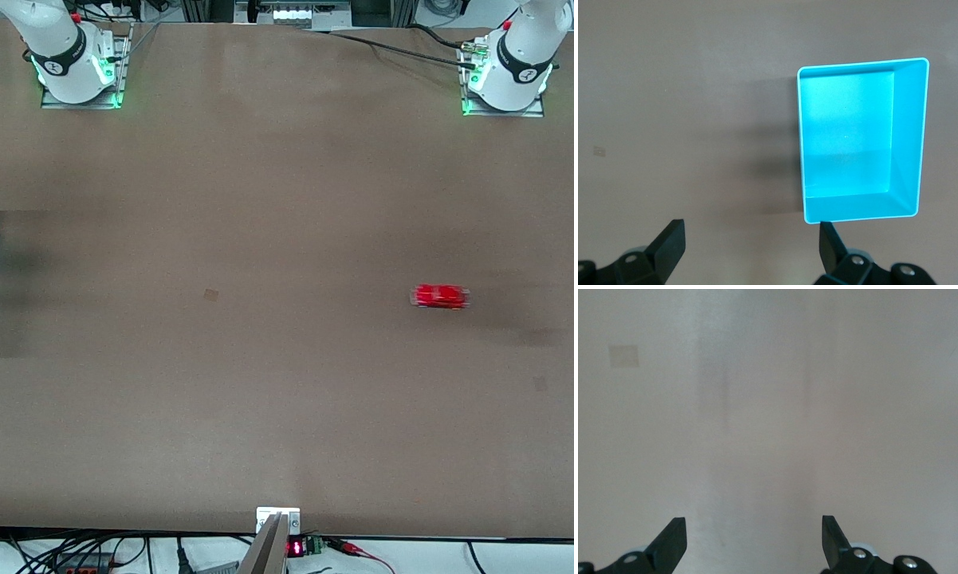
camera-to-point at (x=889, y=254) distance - 61.3cm
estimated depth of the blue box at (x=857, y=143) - 54.9cm
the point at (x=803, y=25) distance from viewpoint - 49.4cm
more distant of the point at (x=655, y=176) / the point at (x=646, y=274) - The point at (x=655, y=176)
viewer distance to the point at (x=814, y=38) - 50.0cm
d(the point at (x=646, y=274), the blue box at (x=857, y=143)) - 52.7cm
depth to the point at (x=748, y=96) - 52.7cm
